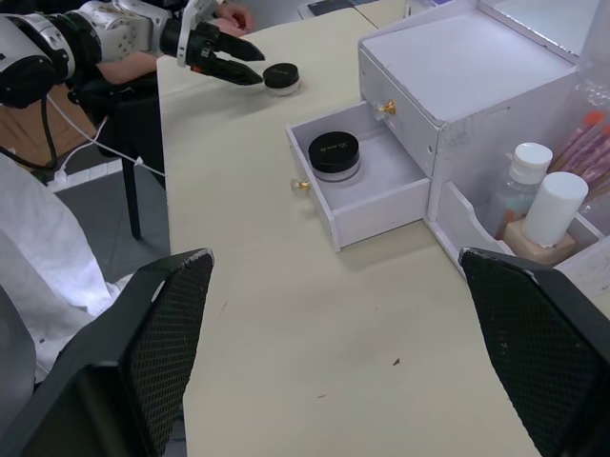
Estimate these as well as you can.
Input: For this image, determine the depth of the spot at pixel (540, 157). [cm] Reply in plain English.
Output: From where the picture was taken, the spot at pixel (540, 157) is about 23.7 cm away.
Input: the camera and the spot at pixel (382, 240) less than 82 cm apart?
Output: Yep
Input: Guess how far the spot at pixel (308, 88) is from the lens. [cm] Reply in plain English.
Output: Along the camera's viewing axis, the spot at pixel (308, 88) is 53.9 cm out.
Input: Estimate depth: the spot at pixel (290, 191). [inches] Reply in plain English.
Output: Seen from the camera, the spot at pixel (290, 191) lies at a depth of 15.9 in.
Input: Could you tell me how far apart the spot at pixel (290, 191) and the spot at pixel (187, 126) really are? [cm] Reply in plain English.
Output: The 3D distance between the spot at pixel (290, 191) and the spot at pixel (187, 126) comes to 20.1 cm.
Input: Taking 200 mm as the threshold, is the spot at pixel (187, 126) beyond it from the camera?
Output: Yep
